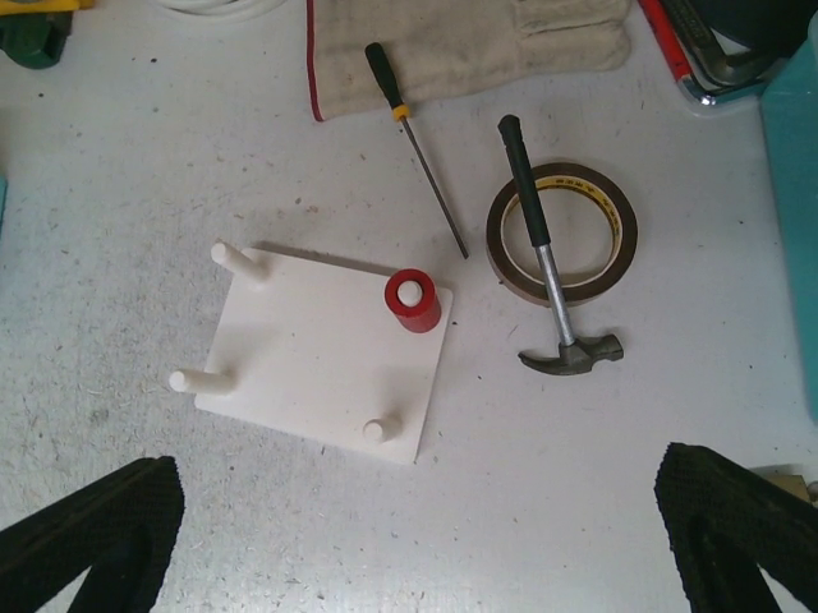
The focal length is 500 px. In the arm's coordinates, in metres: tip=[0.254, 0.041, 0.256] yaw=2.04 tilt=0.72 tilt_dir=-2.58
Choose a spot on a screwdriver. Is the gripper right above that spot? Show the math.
Screwdriver: pixel (378, 63)
Going straight down, the gripper lands at: (444, 442)
Offset right in the image ≈ -0.041 m
Offset up in the image ≈ 0.270 m
Image right, in the arm's axes = (cos(yaw), sin(yaw)) = (cos(2.04), sin(2.04)) = (-0.452, 0.892)
Image up, in the arm's axes = (-sin(yaw), cos(yaw)) = (-0.892, -0.452)
Move = offset right × image right + offset up × image up = -0.041 × (-0.452, 0.892) + 0.270 × (-0.892, -0.452) = (-0.222, -0.159) m
Target = tip + move = (0.254, 0.041) + (-0.222, -0.159) = (0.032, -0.118) m
Distance to move = √((-0.222)² + (-0.159)²) = 0.273 m
Lined up (within 0.02 m)? 0.273 ≥ 0.02, so no
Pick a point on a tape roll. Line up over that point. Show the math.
Tape roll: pixel (560, 175)
Going straight down, the gripper lands at: (444, 442)
Offset right in the image ≈ 0.085 m
Offset up in the image ≈ 0.179 m
Image right, in the arm's axes = (cos(yaw), sin(yaw)) = (cos(2.04), sin(2.04)) = (-0.452, 0.892)
Image up, in the arm's axes = (-sin(yaw), cos(yaw)) = (-0.892, -0.452)
Move = offset right × image right + offset up × image up = 0.085 × (-0.452, 0.892) + 0.179 × (-0.892, -0.452) = (-0.198, -0.005) m
Target = tip + move = (0.254, 0.041) + (-0.198, -0.005) = (0.056, 0.036) m
Distance to move = √((-0.198)² + (-0.005)²) = 0.198 m
Already lined up (within 0.02 m)? 0.198 ≥ 0.02, so no
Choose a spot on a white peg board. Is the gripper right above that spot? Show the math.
White peg board: pixel (322, 360)
Going straight down, the gripper lands at: (444, 442)
Offset right in the image ≈ -0.082 m
Offset up in the image ≈ 0.054 m
Image right, in the arm's axes = (cos(yaw), sin(yaw)) = (cos(2.04), sin(2.04)) = (-0.452, 0.892)
Image up, in the arm's axes = (-sin(yaw), cos(yaw)) = (-0.892, -0.452)
Move = offset right × image right + offset up × image up = -0.082 × (-0.452, 0.892) + 0.054 × (-0.892, -0.452) = (-0.011, -0.098) m
Target = tip + move = (0.254, 0.041) + (-0.011, -0.098) = (0.243, -0.057) m
Distance to move = √((-0.011)² + (-0.098)²) = 0.099 m
Lined up (within 0.02 m)? 0.099 ≥ 0.02, so no
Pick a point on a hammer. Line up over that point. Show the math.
Hammer: pixel (580, 354)
Going straight down, the gripper lands at: (444, 442)
Offset right in the image ≈ 0.089 m
Offset up in the image ≈ 0.055 m
Image right, in the arm's axes = (cos(yaw), sin(yaw)) = (cos(2.04), sin(2.04)) = (-0.452, 0.892)
Image up, in the arm's axes = (-sin(yaw), cos(yaw)) = (-0.892, -0.452)
Move = offset right × image right + offset up × image up = 0.089 × (-0.452, 0.892) + 0.055 × (-0.892, -0.452) = (-0.089, 0.055) m
Target = tip + move = (0.254, 0.041) + (-0.089, 0.055) = (0.165, 0.096) m
Distance to move = √((-0.089)² + 0.055²) = 0.105 m
Already lined up (within 0.02 m)? 0.105 ≥ 0.02, so no
